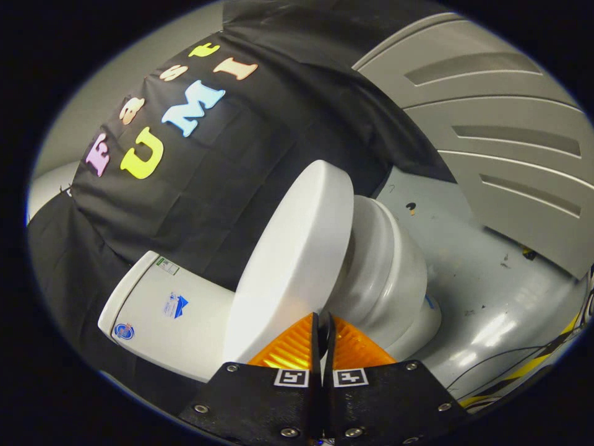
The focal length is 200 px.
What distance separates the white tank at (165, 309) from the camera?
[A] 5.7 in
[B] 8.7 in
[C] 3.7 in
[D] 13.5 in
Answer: D
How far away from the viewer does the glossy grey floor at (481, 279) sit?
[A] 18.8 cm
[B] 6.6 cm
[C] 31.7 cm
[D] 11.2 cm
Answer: C
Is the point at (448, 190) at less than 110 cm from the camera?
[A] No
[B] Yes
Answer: B
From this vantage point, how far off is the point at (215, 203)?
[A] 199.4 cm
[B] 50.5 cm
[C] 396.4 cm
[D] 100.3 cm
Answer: D
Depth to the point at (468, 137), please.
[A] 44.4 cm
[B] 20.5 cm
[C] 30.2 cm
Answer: B
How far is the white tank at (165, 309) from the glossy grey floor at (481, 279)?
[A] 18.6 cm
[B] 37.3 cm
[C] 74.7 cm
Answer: C
